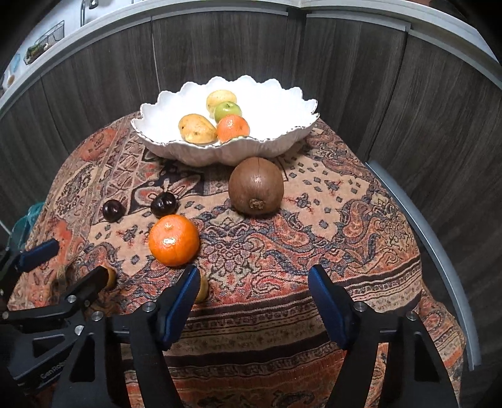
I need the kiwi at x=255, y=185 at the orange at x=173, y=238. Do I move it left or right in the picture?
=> left
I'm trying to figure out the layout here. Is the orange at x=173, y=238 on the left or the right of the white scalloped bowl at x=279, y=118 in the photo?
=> left
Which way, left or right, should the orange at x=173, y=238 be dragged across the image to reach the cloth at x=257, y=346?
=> right
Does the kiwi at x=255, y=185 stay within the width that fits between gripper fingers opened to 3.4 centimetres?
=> no
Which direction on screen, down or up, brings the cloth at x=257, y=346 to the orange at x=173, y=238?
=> up
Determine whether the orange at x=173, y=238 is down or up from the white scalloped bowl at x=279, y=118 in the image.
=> down
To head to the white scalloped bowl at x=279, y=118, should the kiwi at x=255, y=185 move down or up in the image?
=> up
